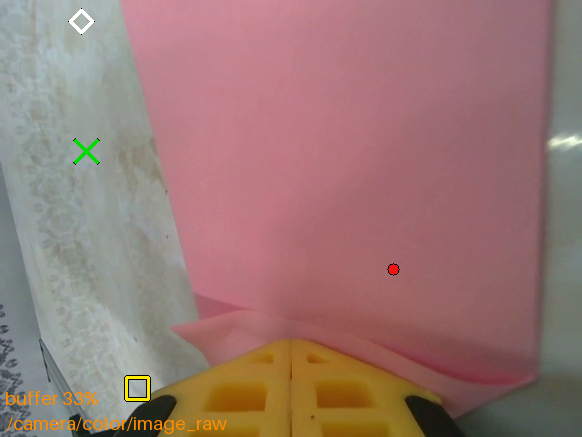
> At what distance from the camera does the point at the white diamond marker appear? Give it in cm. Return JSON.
{"value_cm": 16.0}
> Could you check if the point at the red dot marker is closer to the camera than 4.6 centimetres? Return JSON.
{"value": false}
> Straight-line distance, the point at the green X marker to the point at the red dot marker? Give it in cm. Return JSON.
{"value_cm": 18.5}
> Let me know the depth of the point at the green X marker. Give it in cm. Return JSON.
{"value_cm": 19.2}
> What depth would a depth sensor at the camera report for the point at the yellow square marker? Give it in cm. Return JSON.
{"value_cm": 21.2}
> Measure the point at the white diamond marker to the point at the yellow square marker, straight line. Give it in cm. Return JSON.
{"value_cm": 19.7}
